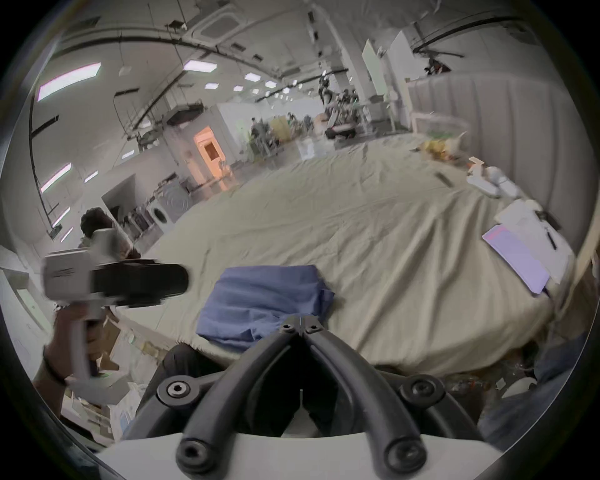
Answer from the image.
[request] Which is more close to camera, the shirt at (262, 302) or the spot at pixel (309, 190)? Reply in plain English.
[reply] In the depth comparison of the shirt at (262, 302) and the spot at pixel (309, 190), the closer one is the shirt at (262, 302).
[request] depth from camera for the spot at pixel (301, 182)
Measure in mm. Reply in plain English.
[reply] Relative to the camera, the spot at pixel (301, 182) sits at a depth of 707mm.
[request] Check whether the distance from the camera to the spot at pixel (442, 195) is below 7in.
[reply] Nope.
